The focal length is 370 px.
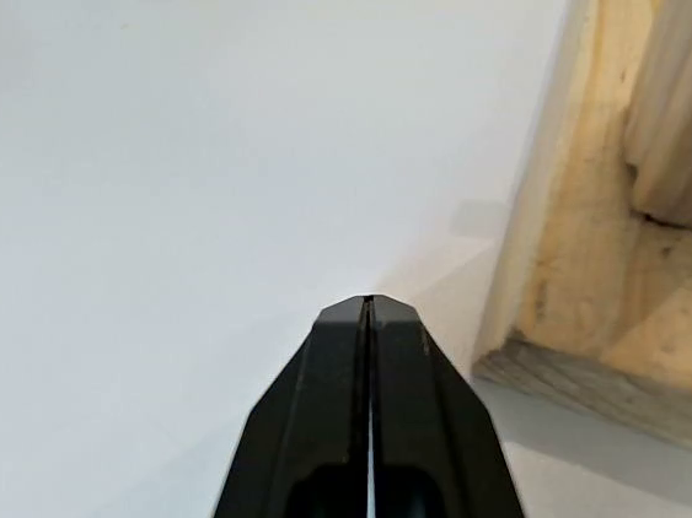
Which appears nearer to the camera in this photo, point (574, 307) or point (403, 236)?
point (574, 307)

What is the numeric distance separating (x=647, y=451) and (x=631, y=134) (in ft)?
0.219

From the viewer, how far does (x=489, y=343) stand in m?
0.078

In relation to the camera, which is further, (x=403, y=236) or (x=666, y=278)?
(x=403, y=236)

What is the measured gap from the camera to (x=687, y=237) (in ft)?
0.246

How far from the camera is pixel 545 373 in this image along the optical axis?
0.248 ft

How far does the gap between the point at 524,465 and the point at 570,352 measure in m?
0.024

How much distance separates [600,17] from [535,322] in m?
0.108

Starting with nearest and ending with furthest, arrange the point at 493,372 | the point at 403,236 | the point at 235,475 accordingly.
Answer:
the point at 235,475, the point at 493,372, the point at 403,236

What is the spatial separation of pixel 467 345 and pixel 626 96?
0.078 metres

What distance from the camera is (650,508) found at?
0.064m

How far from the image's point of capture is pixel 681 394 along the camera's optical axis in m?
0.065

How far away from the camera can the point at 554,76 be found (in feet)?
0.433

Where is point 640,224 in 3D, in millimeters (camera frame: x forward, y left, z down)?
(79, -64, -8)

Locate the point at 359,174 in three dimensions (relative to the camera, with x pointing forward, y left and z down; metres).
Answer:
(0.121, -0.004, -0.027)

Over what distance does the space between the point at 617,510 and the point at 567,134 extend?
0.087 m

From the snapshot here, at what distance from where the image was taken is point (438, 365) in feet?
0.218

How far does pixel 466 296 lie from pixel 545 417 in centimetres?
3.1

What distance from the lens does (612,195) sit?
84 millimetres

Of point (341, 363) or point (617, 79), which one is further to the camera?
point (617, 79)

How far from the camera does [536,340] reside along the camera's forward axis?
0.073 meters

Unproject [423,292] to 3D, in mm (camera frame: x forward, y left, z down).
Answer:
(92, -20, 9)

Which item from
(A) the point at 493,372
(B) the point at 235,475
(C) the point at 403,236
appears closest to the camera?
(B) the point at 235,475
